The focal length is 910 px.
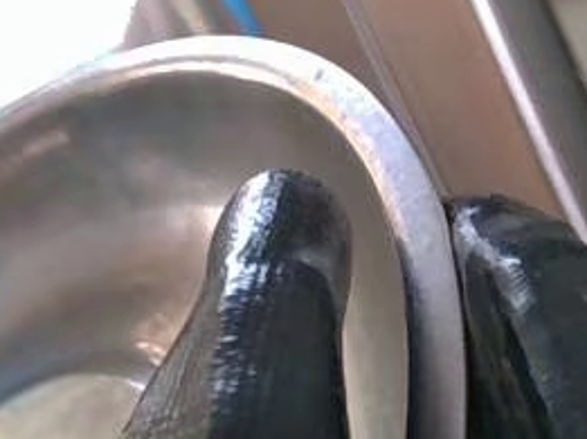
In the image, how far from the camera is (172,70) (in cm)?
15.7

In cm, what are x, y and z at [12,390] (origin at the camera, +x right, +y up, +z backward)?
(-6.2, -3.8, -19.7)

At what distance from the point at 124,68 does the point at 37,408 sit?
7.6cm

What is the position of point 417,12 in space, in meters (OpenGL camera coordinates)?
(0.036, 0.061, -0.263)

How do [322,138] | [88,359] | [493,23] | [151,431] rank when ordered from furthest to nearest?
[493,23]
[88,359]
[322,138]
[151,431]

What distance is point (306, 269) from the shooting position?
0.259 feet

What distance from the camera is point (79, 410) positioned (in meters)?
0.18

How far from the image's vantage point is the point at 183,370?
0.226 feet

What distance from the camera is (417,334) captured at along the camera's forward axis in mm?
83

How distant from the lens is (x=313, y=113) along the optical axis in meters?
0.13

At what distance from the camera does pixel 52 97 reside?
0.582ft

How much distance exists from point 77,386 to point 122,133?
54 millimetres

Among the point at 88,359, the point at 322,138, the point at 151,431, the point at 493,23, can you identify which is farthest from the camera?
the point at 493,23

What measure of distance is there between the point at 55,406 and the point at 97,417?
0.60 inches

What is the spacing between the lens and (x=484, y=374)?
7.6cm

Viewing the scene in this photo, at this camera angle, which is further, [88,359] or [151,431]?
[88,359]

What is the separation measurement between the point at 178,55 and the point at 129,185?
0.03 m

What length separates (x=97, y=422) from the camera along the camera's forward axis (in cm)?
17.5

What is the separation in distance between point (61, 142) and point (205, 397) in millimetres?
127

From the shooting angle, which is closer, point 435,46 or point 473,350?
point 473,350

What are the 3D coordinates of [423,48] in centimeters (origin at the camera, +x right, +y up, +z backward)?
(3.8, 5.0, -26.4)

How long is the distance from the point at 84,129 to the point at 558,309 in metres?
0.13

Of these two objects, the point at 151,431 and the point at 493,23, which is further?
the point at 493,23
